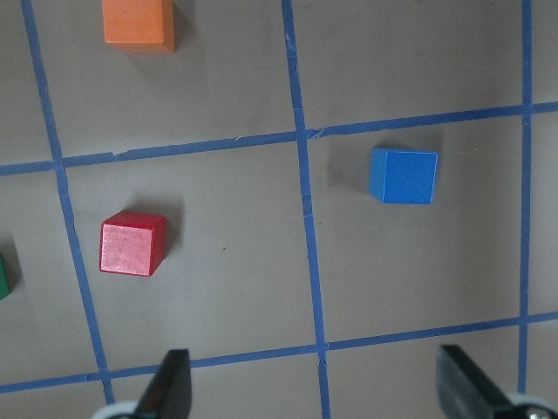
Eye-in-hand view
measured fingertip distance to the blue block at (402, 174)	253 mm
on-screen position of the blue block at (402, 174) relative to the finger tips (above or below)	above
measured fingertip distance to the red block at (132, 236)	260 mm
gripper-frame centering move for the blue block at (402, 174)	right 100 mm; up 66 mm
